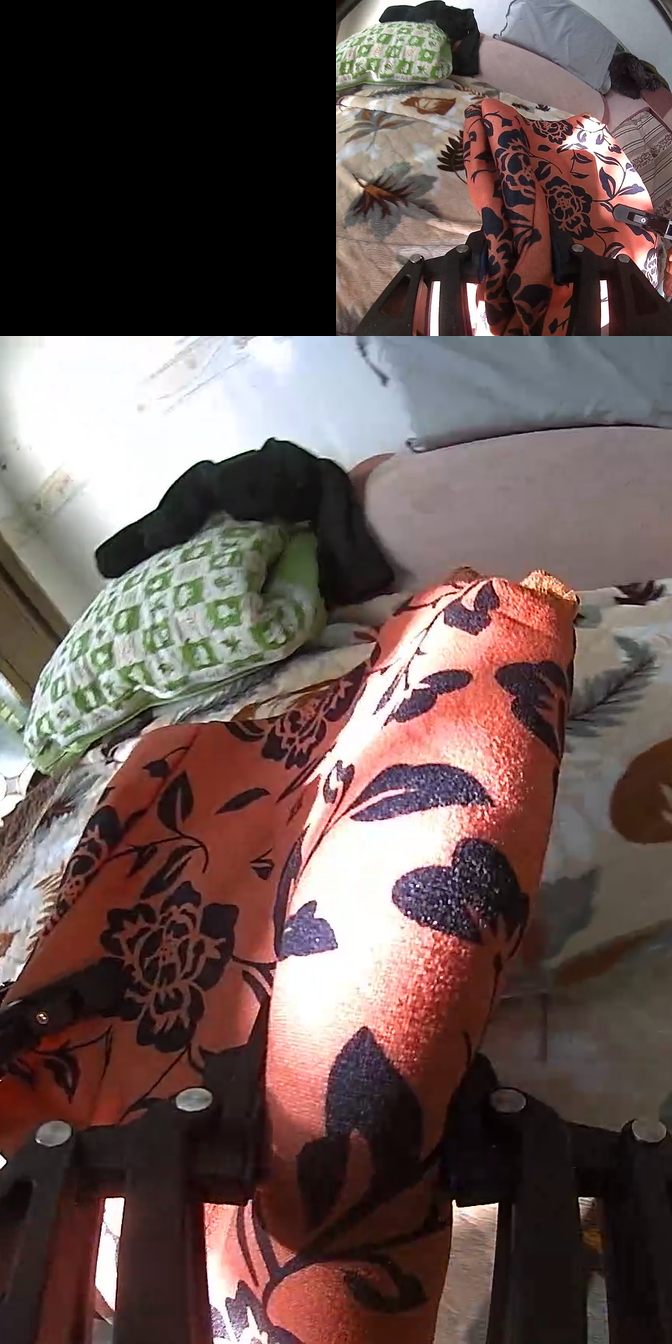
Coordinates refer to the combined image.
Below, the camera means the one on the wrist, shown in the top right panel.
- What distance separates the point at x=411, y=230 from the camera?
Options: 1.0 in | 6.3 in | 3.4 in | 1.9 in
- 6.3 in
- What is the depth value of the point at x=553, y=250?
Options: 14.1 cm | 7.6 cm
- 7.6 cm
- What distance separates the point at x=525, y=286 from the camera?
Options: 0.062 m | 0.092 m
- 0.062 m
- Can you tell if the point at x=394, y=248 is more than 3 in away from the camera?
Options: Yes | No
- Yes
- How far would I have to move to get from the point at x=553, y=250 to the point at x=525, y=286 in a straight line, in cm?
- 2.6 cm.
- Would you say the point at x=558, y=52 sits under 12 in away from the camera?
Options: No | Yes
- No
